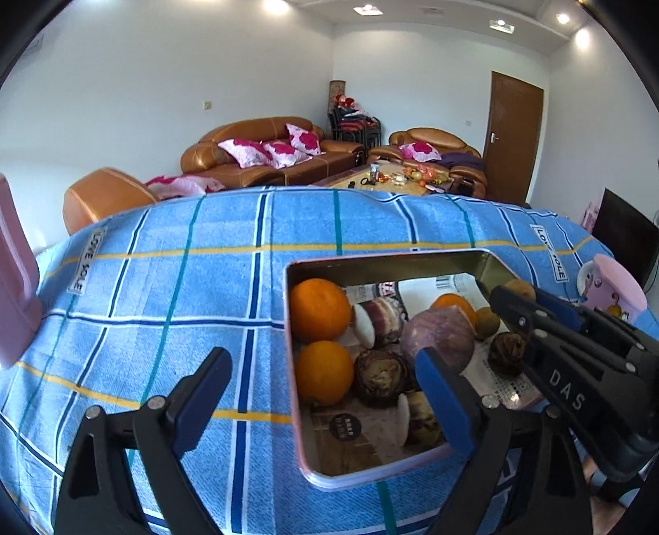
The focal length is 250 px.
Which is farther out, the surface at 201,174 or the surface at 248,331?
Answer:
The surface at 201,174.
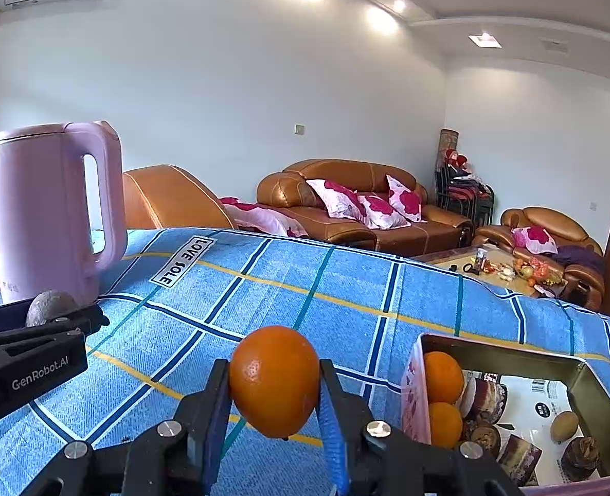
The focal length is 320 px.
Which is farther out, the surface at 286,125 or the surface at 323,278?
Answer:
The surface at 286,125.
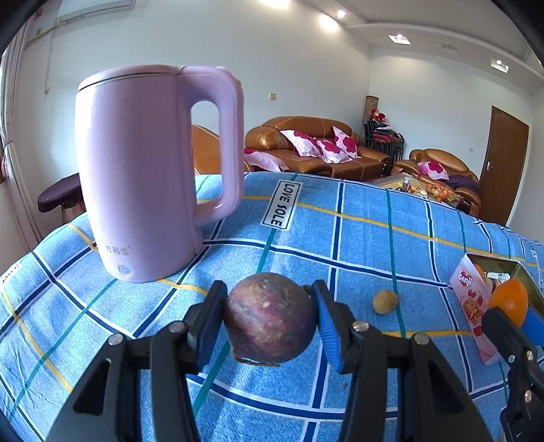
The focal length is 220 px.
Which is farther out, the surface at 443,294 or the surface at 193,347?
Answer:
The surface at 443,294.
